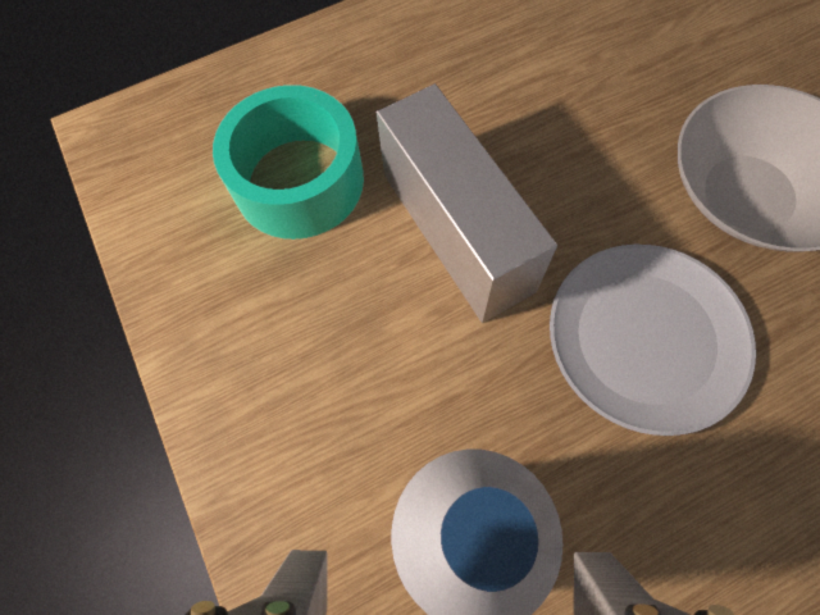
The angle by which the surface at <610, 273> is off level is 18°.
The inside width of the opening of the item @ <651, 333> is 5.0 in.
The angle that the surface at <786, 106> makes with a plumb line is 35°.
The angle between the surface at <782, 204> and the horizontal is 0°.
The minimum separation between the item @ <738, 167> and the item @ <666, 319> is 1.0 in.
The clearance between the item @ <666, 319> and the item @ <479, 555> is 3.0 in.
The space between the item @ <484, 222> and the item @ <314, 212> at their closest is 0.6 in.
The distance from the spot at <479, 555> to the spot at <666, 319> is 10.5 in.
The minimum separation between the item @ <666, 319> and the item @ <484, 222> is 0.5 in.
